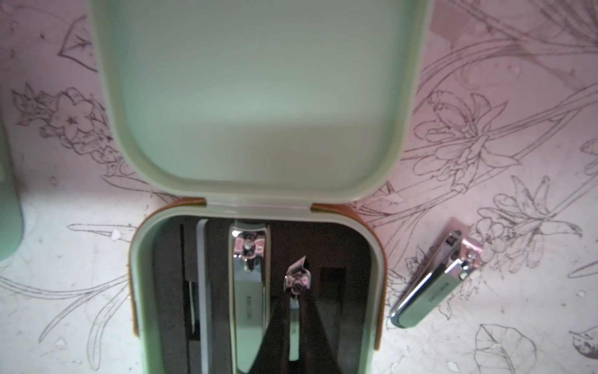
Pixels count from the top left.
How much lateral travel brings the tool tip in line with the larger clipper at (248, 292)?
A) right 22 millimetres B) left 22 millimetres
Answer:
B
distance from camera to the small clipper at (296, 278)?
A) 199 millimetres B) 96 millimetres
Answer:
B
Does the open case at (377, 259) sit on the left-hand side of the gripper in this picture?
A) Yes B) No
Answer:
B
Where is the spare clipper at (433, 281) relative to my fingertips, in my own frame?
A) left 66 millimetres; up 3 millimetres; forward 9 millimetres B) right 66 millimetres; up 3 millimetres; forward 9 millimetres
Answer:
B
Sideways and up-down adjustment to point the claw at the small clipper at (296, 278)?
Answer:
Right 0 millimetres; up 9 millimetres.
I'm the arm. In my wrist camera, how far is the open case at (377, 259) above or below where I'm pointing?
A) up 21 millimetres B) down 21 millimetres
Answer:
A
